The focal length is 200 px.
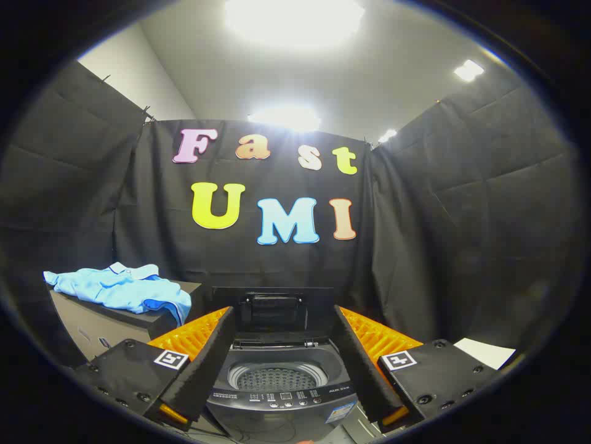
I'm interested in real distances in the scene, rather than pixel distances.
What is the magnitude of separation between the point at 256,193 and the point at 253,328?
0.88 metres

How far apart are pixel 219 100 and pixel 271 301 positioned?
3191mm

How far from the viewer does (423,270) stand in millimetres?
881

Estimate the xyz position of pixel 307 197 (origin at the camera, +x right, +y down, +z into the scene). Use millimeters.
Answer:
(74, -171, 1224)

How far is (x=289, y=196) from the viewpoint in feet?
3.95

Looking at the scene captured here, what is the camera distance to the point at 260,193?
1.18 m

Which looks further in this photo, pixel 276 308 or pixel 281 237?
pixel 281 237

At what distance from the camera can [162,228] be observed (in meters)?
0.98

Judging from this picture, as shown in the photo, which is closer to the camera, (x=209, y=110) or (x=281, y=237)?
(x=281, y=237)

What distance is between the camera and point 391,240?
111.8 centimetres

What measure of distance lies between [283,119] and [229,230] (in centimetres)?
272.5

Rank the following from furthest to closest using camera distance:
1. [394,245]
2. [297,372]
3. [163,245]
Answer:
[394,245] > [163,245] > [297,372]

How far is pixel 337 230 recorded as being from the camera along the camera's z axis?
48.16 inches

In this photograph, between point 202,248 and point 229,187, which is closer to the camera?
point 202,248

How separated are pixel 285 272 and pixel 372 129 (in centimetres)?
319.7

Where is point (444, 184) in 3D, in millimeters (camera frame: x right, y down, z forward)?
(766, -229, 813)

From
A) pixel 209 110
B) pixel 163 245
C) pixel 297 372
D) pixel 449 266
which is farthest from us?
pixel 209 110

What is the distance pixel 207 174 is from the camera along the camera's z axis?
1147 millimetres

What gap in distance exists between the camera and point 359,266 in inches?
47.74

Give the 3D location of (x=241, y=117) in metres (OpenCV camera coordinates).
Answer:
(-0.887, -2.010, 2.860)

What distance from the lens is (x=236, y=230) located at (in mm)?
1100

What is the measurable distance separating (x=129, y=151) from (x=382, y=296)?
1838mm

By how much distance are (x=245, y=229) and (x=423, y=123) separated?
1346 millimetres
